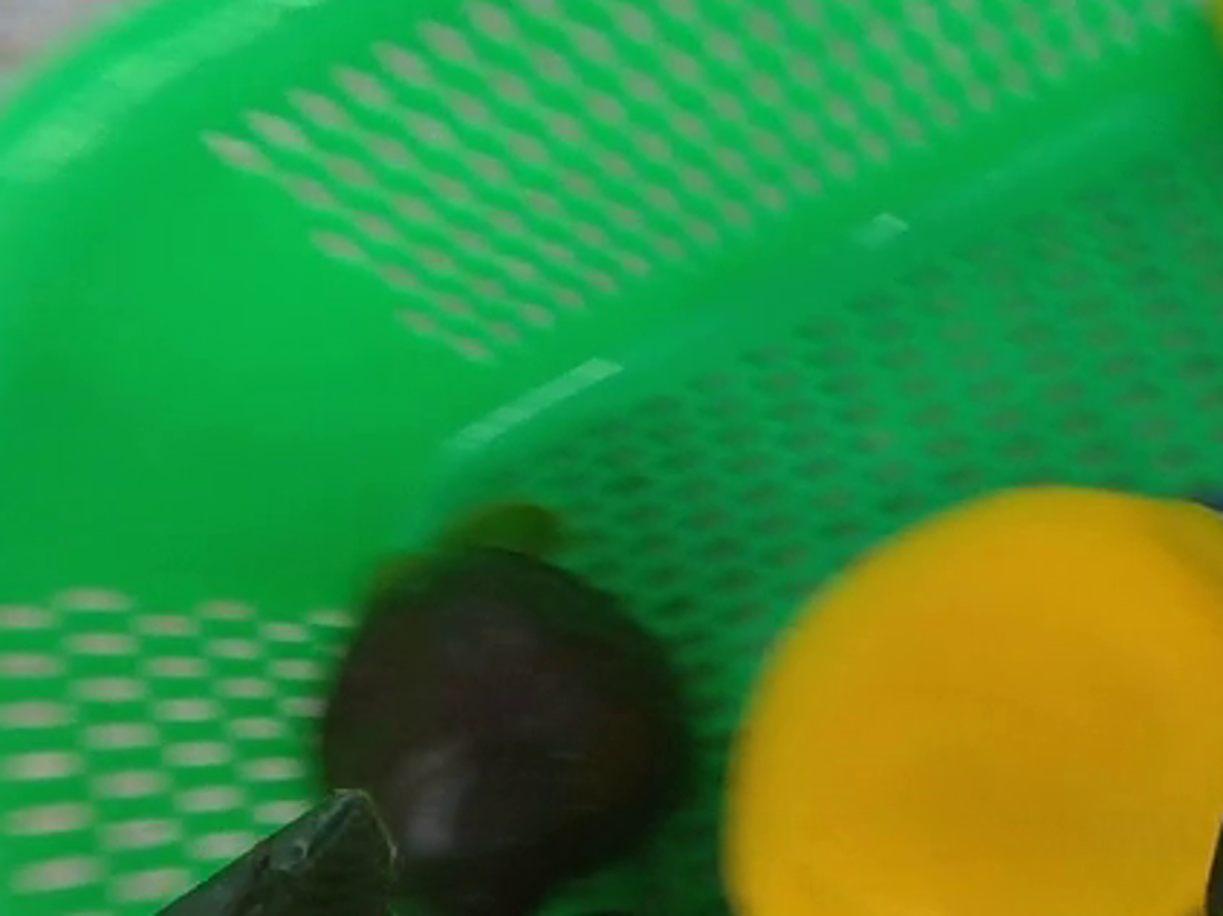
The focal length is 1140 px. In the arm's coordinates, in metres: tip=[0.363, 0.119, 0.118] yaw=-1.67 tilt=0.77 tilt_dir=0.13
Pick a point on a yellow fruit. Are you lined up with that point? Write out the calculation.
Yellow fruit: pixel (1010, 746)
Where the gripper would land if lowered straight down: (882, 834)
Error right in the picture ≈ 0.016 m
Error up in the picture ≈ 0.011 m
Picture right, in the arm's axes = (cos(yaw), sin(yaw)) = (cos(-1.67), sin(-1.67)) = (-0.099, -0.995)
Picture up, in the arm's axes = (-sin(yaw), cos(yaw)) = (0.995, -0.099)
Move = error right · picture right + error up · picture up = 0.016 · (-0.099, -0.995) + 0.011 · (0.995, -0.099) = (0.009, -0.017) m
Target = tip + move = (0.363, 0.119) + (0.009, -0.017) = (0.372, 0.102) m
Length of the move = √(0.009² + (-0.017)²) = 0.019 m
Lined up (within 0.02 m)? 0.019 < 0.02, so yes
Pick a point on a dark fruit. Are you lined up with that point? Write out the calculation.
Dark fruit: pixel (498, 732)
Where the gripper would land if lowered straight down: (882, 834)
Error right in the picture ≈ -0.055 m
Error up in the picture ≈ 0.013 m
Picture right, in the arm's axes = (cos(yaw), sin(yaw)) = (cos(-1.67), sin(-1.67)) = (-0.099, -0.995)
Picture up, in the arm's axes = (-sin(yaw), cos(yaw)) = (0.995, -0.099)
Move = error right · picture right + error up · picture up = -0.055 · (-0.099, -0.995) + 0.013 · (0.995, -0.099) = (0.018, 0.053) m
Target = tip + move = (0.363, 0.119) + (0.018, 0.053) = (0.381, 0.172) m
Length of the move = √(0.018² + 0.053²) = 0.056 m
Lined up (within 0.02 m)? 0.056 ≥ 0.02, so no
